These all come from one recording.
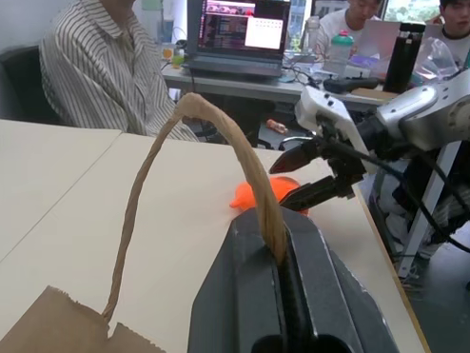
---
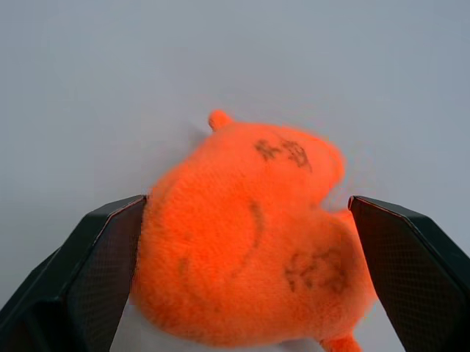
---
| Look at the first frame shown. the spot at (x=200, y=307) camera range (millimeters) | 63 |
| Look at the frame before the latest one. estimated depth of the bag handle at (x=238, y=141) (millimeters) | 78 |
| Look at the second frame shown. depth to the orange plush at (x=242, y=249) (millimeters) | 86 |
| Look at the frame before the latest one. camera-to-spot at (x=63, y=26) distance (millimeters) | 1016 |
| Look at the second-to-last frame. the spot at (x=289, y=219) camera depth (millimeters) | 80 |
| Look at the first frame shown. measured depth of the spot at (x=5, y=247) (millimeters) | 421 |
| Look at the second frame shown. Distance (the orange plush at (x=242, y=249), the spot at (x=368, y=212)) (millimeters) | 40 |
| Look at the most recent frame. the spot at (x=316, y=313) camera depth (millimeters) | 88 |
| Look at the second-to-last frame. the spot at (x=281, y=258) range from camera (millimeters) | 71 |
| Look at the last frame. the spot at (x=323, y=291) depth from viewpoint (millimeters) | 90 |
